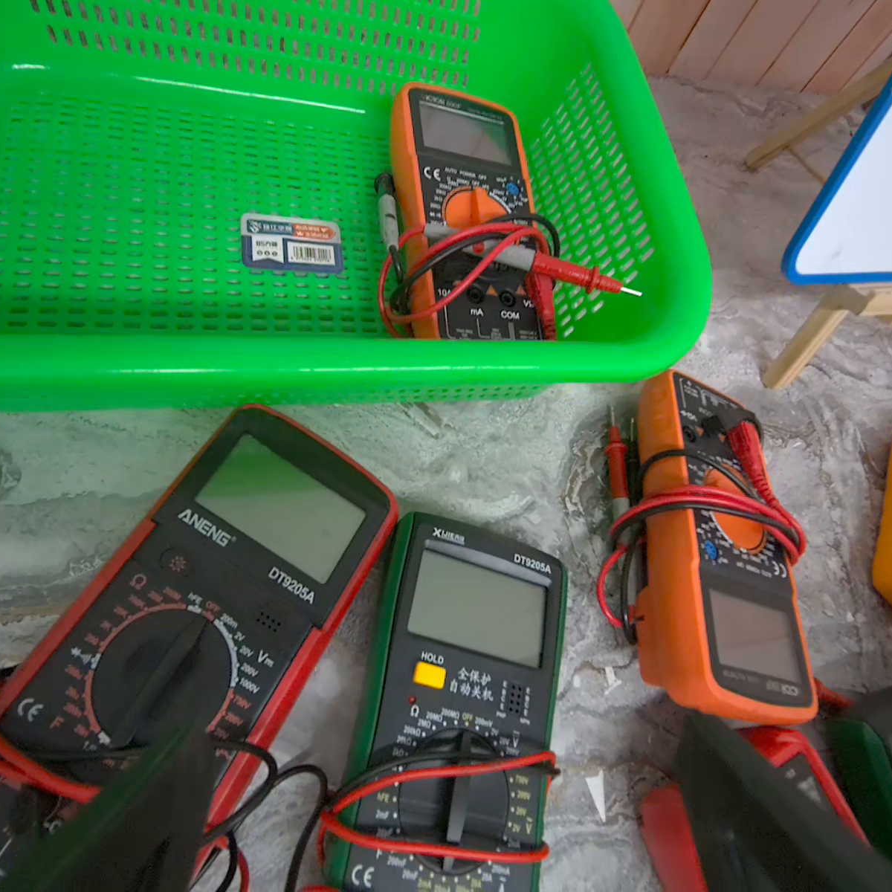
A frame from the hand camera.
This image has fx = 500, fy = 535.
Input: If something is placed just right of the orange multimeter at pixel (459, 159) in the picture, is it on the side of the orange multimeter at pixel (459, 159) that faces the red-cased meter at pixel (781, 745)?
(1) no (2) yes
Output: (2)
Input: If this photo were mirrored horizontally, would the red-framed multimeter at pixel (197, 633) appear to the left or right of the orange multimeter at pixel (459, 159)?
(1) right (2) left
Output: (1)
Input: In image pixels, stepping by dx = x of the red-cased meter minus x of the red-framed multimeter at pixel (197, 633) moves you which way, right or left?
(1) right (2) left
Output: (1)
